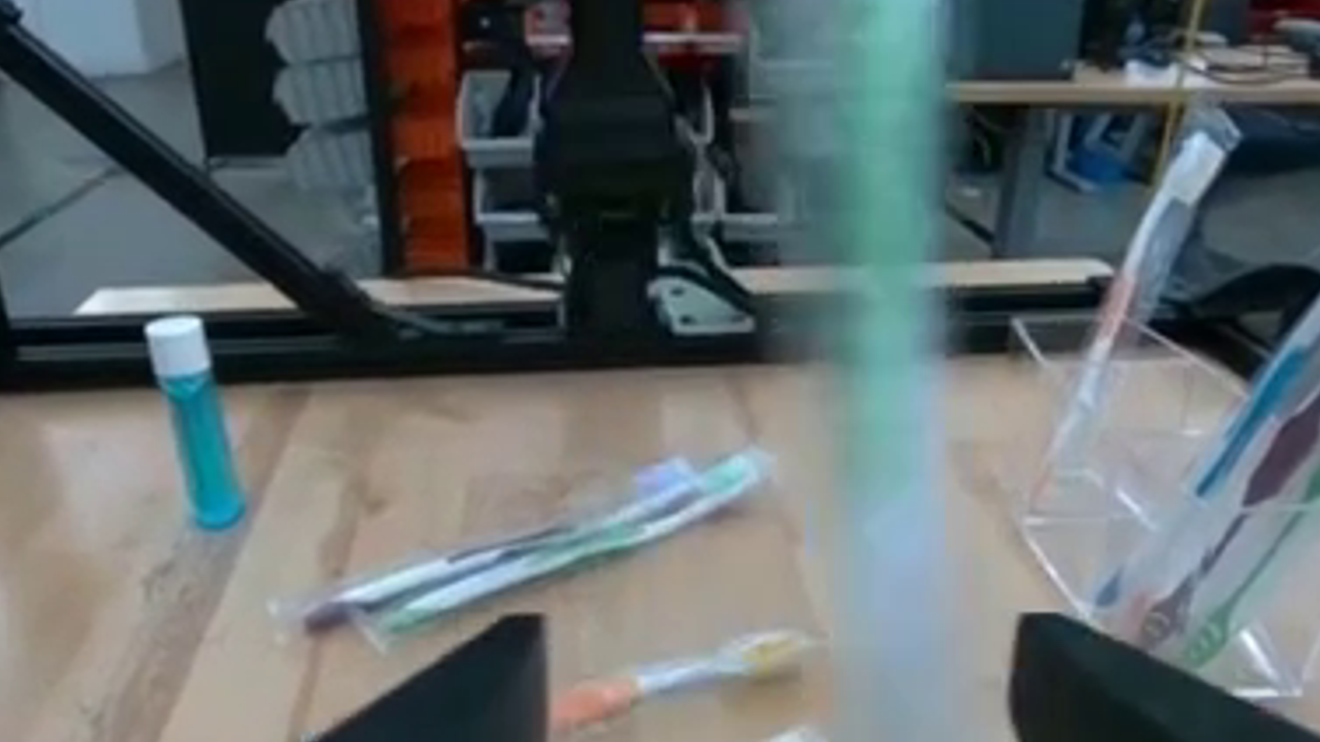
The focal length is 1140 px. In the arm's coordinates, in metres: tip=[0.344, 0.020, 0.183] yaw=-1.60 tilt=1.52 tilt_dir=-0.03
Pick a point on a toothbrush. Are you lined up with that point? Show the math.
Toothbrush: at (761, 656)
Where the gripper would land if lowered vertically: below the picture
Offset right in the picture ≈ 0.019 m
Offset up in the picture ≈ 0.257 m
Picture right, in the arm's axes = (cos(yaw), sin(yaw)) = (cos(-1.60), sin(-1.60)) = (-0.029, -1.000)
Picture up, in the arm's axes = (-sin(yaw), cos(yaw)) = (1.000, -0.029)
Move = offset right × picture right + offset up × picture up = 0.019 × (-0.029, -1.000) + 0.257 × (1.000, -0.029) = (0.256, -0.026) m
New position = tip + move = (0.344, 0.020) + (0.256, -0.026) = (0.600, -0.006) m
Length of the move = √(0.256² + (-0.026)²) = 0.257 m
Lined up (within 0.02 m)? 0.257 ≥ 0.02, so no
